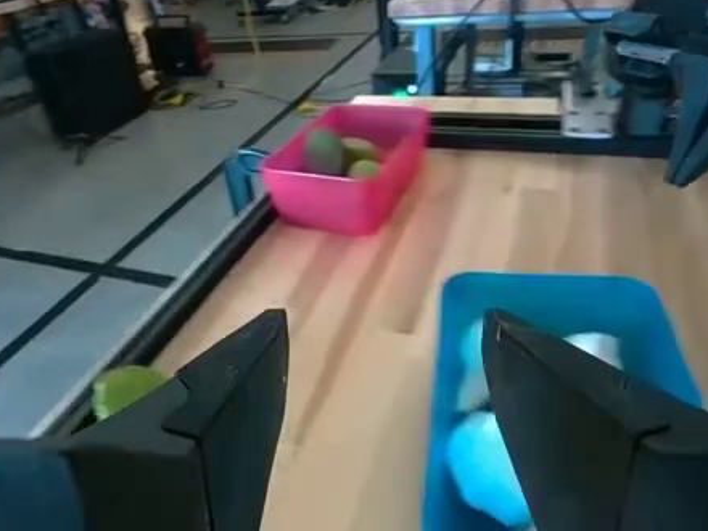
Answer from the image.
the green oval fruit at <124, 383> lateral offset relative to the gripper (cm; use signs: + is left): +15.0
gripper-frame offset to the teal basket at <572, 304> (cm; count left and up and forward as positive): (-13.4, -9.3, +20.2)
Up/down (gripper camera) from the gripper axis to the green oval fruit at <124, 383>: down
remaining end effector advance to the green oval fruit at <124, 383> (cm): 18.2
